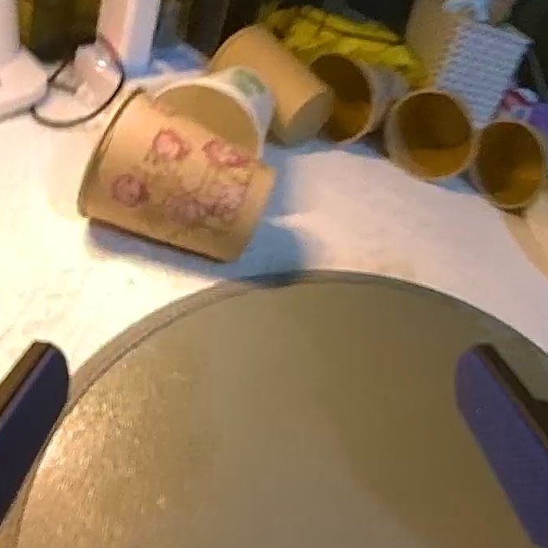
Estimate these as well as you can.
length the patterned paper cup at pixel [165, 179] please
A rough figure will do. Answer: At full length, the patterned paper cup at pixel [165, 179] measures close to 8 centimeters.
How far is the round grey disc at pixel [263, 529] from where the picture was taken? A rough figure will do. Answer: By my estimate, the round grey disc at pixel [263, 529] is 15 centimeters from the camera.
Tell me the distance between the camera and the patterned paper cup at pixel [165, 179]. A rough figure will do. Answer: In this image, the depth of the patterned paper cup at pixel [165, 179] is roughly 22 centimeters.
